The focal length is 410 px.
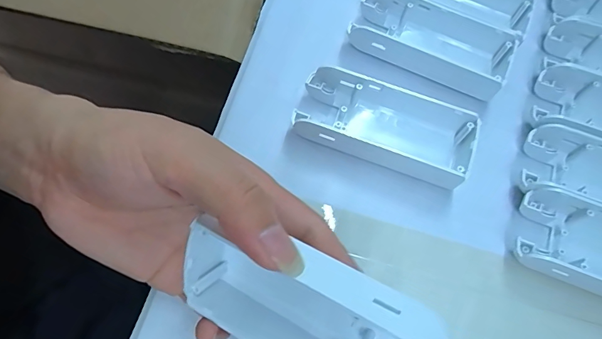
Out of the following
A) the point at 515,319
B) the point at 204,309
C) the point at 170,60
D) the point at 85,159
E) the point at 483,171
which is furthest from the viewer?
the point at 170,60

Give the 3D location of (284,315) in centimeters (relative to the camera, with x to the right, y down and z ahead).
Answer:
(-0.8, 6.6, 18.6)

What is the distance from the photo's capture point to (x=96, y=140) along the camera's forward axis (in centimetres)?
15.5

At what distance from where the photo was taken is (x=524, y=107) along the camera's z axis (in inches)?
11.24

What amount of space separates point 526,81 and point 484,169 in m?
0.082

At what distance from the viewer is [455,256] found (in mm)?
239

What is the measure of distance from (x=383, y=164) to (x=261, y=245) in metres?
0.130

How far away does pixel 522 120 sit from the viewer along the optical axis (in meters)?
0.280

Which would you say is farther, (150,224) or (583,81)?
(583,81)

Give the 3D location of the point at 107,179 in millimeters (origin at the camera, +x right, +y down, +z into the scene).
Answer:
(-74, 4, 156)

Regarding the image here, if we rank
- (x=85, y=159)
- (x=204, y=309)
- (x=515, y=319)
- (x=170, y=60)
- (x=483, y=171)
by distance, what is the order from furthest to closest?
(x=170, y=60)
(x=483, y=171)
(x=515, y=319)
(x=204, y=309)
(x=85, y=159)

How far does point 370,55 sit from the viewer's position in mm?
289

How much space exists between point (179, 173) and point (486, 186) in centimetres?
19.6

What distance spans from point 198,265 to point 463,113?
176mm

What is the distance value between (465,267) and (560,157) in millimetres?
100

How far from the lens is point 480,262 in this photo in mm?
238

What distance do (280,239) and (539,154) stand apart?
0.662 feet

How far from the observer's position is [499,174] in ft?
0.863

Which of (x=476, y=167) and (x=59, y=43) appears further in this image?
(x=59, y=43)

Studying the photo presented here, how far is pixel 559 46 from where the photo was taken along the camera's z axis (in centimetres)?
29.9

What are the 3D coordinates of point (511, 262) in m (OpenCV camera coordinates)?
(0.123, 0.054, 0.239)

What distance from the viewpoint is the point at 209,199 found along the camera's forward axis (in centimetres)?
14.9

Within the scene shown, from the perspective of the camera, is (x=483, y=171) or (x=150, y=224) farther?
(x=483, y=171)
